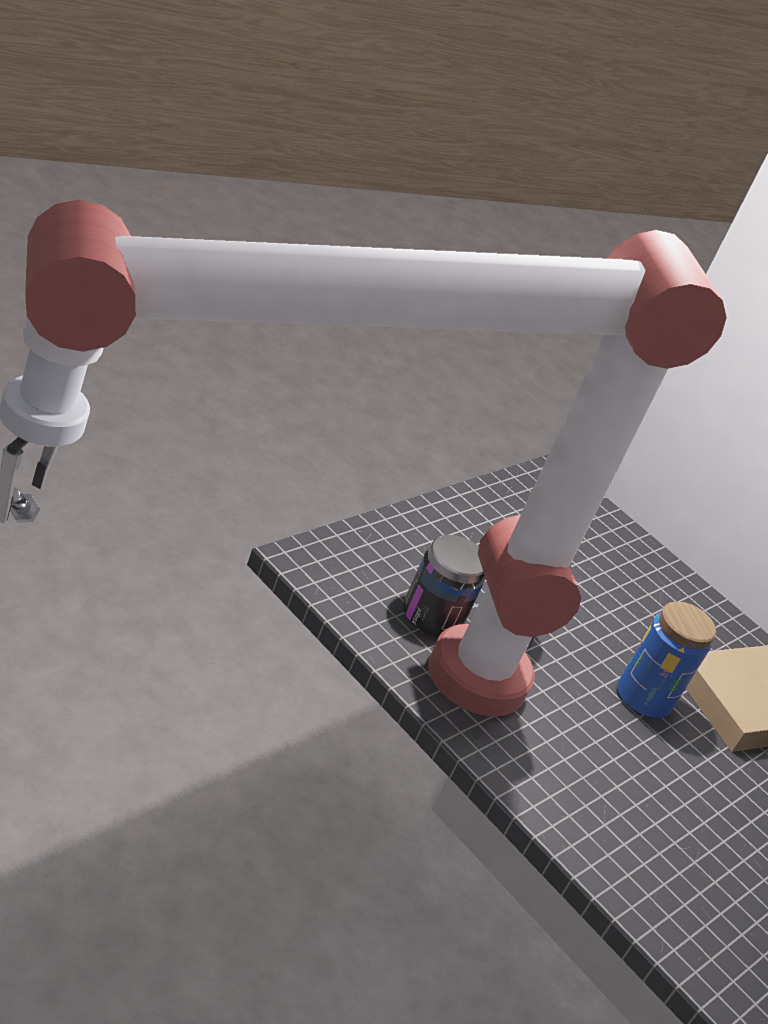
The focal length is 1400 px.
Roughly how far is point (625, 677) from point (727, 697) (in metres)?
0.129

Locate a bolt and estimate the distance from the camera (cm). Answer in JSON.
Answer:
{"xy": [24, 507], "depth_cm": 132.9}

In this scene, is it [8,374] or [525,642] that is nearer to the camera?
[525,642]

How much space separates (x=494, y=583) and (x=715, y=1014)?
47.2 cm

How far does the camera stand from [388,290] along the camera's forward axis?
1.217 m

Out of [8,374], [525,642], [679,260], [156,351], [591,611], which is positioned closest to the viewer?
[679,260]

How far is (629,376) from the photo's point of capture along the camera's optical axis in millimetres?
1322

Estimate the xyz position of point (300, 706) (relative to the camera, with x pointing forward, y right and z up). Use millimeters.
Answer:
(2844, -169, -394)

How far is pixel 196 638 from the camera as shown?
2.902 meters

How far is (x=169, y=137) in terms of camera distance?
4.458 meters

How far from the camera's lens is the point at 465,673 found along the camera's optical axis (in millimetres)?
1554

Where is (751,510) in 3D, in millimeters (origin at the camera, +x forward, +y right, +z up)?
(2077, 543, 2)

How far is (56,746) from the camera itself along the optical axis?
2.567 m

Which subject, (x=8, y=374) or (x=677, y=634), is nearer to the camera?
(x=677, y=634)

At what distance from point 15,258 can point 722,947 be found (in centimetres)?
299.2

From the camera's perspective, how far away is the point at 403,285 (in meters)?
1.220

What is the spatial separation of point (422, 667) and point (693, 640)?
1.002ft

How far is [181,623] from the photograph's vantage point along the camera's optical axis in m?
2.923
